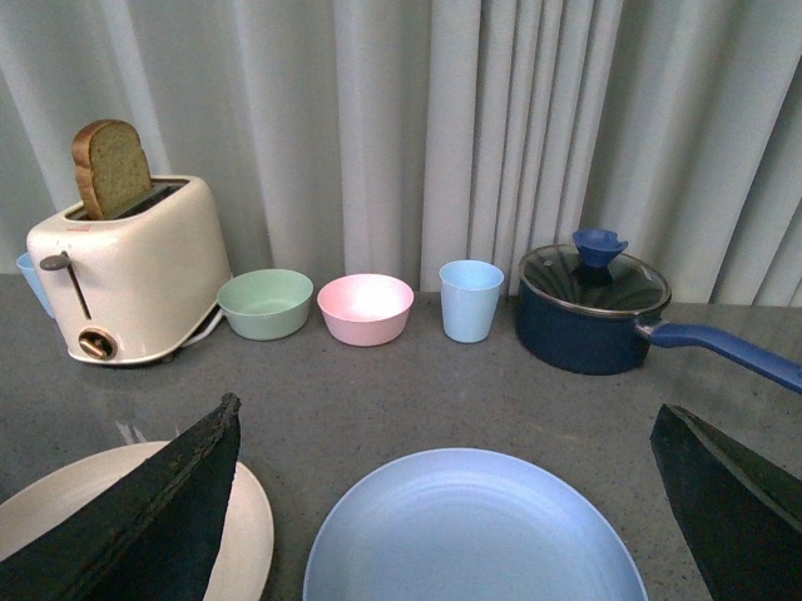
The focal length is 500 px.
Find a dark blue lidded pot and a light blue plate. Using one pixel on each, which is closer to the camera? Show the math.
Dark blue lidded pot: at (595, 306), depth ~ 52.8 cm
Light blue plate: at (471, 540), depth ~ 37.5 cm
Depths: 37.5 < 52.8
Answer: light blue plate
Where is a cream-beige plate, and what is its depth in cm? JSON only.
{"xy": [50, 495], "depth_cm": 38.4}
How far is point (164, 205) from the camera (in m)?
0.559
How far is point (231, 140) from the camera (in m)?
0.661
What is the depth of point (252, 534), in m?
0.359
